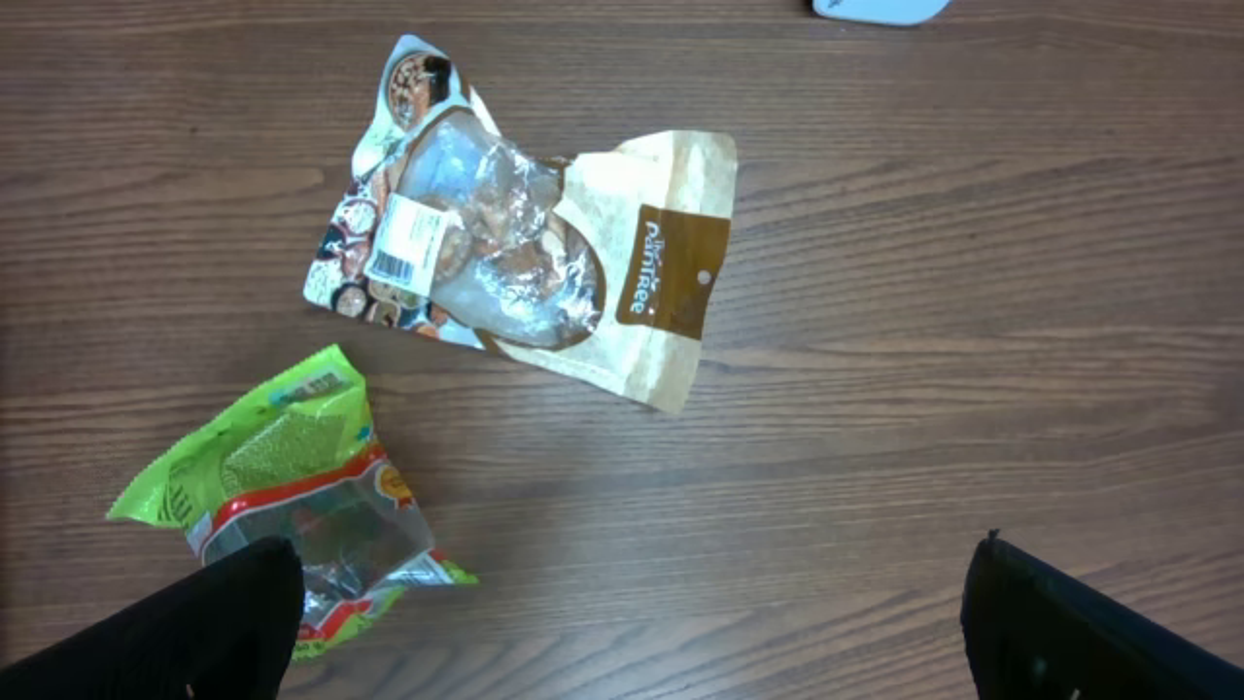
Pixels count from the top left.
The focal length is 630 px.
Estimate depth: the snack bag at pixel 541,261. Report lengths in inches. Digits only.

14

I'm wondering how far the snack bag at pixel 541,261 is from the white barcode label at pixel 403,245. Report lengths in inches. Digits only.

3

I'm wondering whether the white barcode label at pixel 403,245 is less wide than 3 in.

yes

